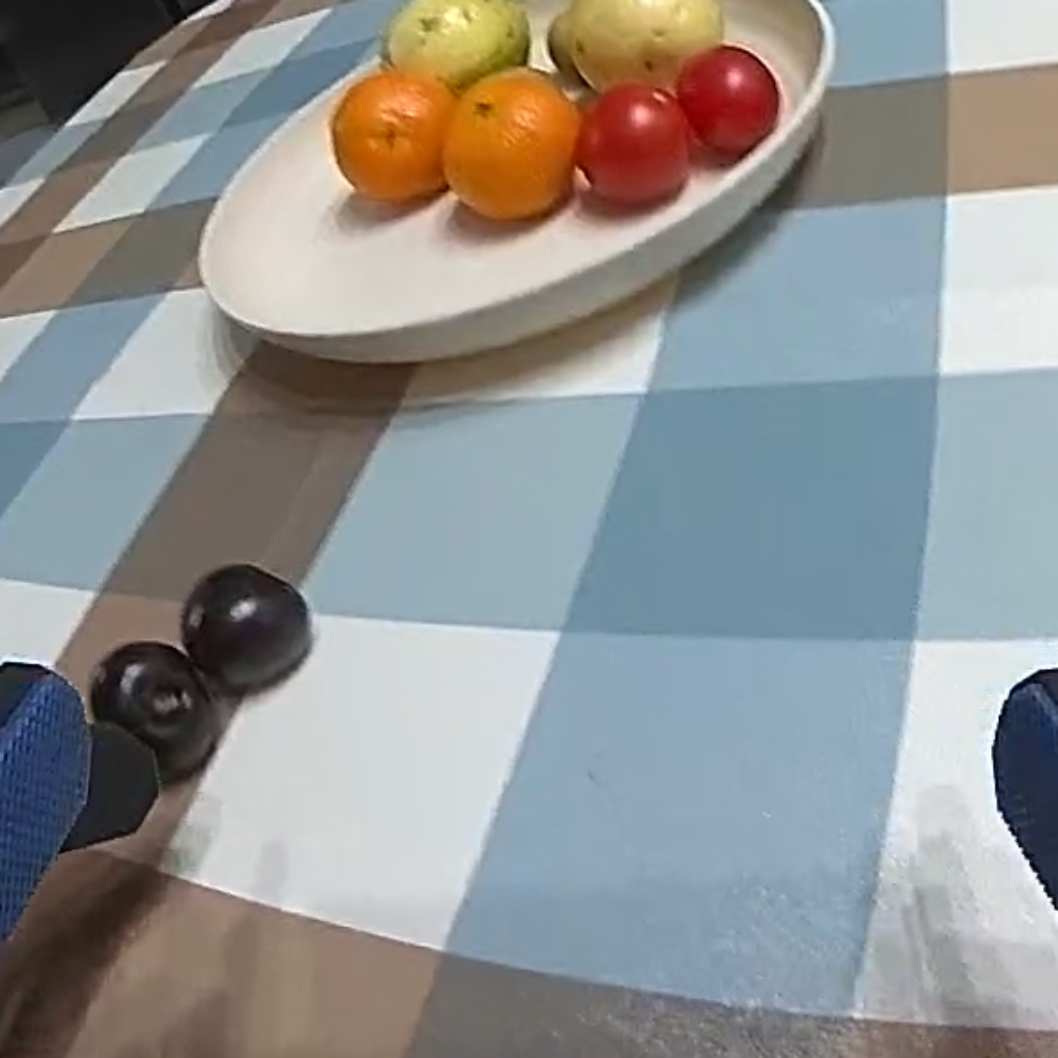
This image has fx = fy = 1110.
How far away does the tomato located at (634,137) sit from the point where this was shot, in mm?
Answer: Depth: 293 millimetres.
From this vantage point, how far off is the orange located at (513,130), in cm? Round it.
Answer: It's 31 centimetres away.
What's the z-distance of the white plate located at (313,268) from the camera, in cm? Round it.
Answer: Estimated at 35 centimetres.
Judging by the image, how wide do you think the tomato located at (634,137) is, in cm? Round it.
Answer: Maybe 3 centimetres.
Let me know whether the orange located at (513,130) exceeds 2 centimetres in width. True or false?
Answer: True.
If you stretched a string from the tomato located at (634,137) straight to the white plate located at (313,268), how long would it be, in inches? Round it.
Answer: Somewhere around 5 inches.
